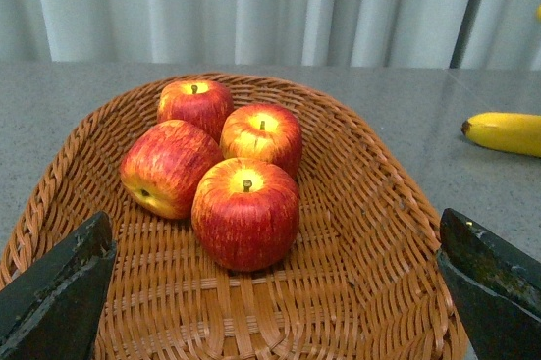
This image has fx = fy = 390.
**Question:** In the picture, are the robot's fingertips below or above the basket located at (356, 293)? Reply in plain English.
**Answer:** The robot's fingertips appear above the basket located at (356, 293) in the picture.

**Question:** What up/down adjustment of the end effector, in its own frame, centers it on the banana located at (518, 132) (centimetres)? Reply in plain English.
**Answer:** The gripper's vertical error to the banana located at (518, 132), expressed in its own frame, is 12.9 cm down.

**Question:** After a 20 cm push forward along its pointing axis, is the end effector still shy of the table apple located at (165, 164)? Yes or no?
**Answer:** No

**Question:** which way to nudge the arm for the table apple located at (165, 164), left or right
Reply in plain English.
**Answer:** Relative to the end effector, the table apple located at (165, 164) falls on the left.

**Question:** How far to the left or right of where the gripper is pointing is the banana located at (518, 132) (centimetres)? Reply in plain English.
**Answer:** In the left-right direction, the banana located at (518, 132) is displaced from the claw by 28.0 cm to the right.

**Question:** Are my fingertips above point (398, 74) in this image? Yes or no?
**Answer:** No.

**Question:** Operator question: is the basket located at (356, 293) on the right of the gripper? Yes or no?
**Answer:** Yes

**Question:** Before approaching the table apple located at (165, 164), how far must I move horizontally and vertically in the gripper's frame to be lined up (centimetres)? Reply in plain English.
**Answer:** The alignment correction needed for the table apple located at (165, 164) in the gripper's own frame is 5.6 cm to the left and 8.3 cm down.

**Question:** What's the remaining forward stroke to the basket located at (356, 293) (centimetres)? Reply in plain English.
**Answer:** The approach-axis offset between the TCP and the basket located at (356, 293) is 7.8 cm.

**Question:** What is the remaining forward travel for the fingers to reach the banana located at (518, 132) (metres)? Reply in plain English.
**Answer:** Along the tool axis, the banana located at (518, 132) sits beyond the tool tip by 0.262 m.

